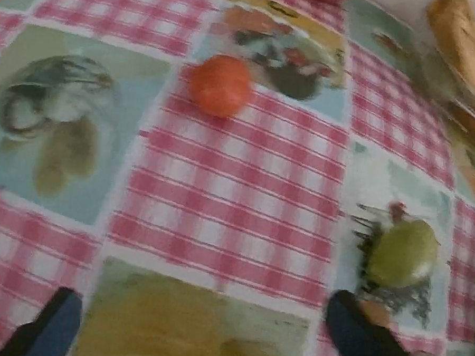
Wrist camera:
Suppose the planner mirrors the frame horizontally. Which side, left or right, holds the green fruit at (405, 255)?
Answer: Left.
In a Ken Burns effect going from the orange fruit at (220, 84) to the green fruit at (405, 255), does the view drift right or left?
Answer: Right.
